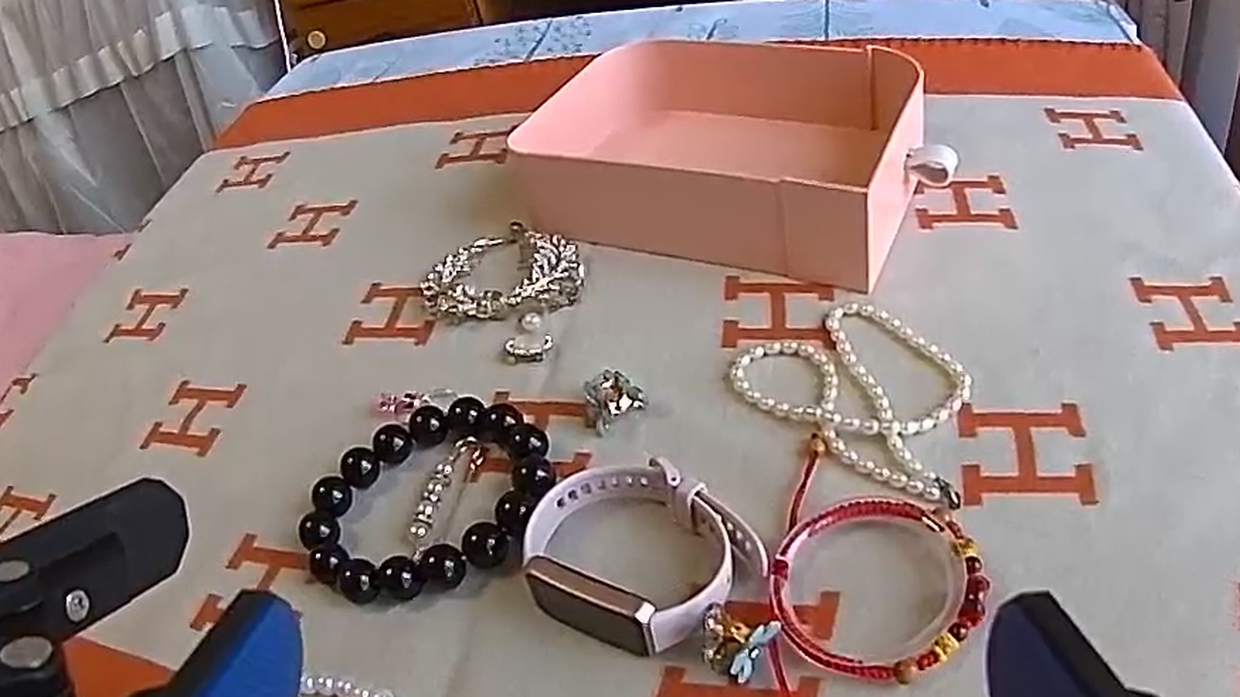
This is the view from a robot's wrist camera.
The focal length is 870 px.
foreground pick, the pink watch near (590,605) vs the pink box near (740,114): pink watch
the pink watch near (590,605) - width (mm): 61
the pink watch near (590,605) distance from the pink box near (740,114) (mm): 312
